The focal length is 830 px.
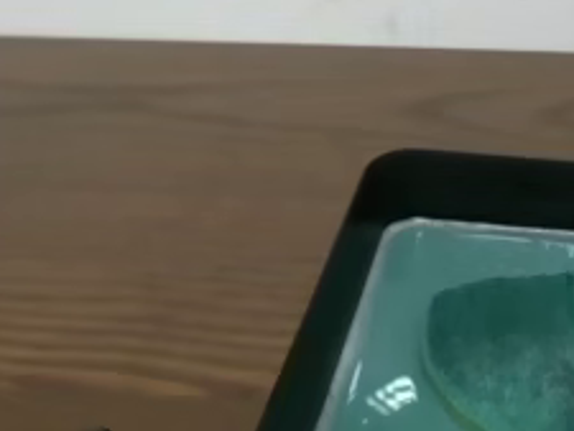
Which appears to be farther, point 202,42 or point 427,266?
point 202,42

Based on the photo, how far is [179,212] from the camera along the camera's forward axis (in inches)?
17.70

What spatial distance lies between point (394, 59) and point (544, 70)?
108mm

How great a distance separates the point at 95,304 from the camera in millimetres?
393

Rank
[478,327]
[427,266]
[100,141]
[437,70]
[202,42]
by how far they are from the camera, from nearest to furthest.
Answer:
[478,327]
[427,266]
[100,141]
[437,70]
[202,42]

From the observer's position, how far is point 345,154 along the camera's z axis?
1.591ft

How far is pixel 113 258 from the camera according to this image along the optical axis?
42.2 centimetres

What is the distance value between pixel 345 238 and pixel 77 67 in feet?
1.035

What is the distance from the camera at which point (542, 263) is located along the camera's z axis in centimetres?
37.4

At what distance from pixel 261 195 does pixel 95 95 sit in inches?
6.86

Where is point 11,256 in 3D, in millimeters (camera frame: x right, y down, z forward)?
(-129, 19, 432)

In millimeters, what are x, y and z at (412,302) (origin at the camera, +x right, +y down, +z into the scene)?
(56, 38, 363)

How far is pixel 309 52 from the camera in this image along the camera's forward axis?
2.009 ft

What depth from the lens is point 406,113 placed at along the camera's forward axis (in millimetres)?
521

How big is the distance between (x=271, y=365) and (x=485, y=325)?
0.093m

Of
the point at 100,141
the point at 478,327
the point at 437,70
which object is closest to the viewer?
the point at 478,327

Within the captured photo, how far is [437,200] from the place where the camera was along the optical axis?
0.403m

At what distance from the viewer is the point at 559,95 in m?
0.525

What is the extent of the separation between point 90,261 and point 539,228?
21.6 centimetres

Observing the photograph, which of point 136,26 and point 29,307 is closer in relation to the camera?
point 29,307

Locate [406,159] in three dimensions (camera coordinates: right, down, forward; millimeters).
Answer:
(58, -27, 396)

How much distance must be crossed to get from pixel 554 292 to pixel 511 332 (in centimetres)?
3.2
